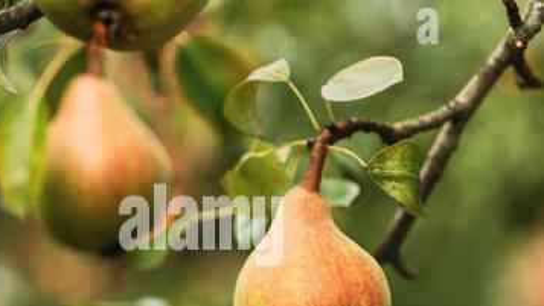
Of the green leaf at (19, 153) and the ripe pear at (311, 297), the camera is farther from the green leaf.
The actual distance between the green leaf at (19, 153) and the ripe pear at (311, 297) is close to 360 millimetres.
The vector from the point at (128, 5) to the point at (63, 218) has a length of 301 millimetres.
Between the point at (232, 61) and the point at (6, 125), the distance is 146 millimetres.
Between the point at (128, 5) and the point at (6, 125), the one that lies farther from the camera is the point at (6, 125).
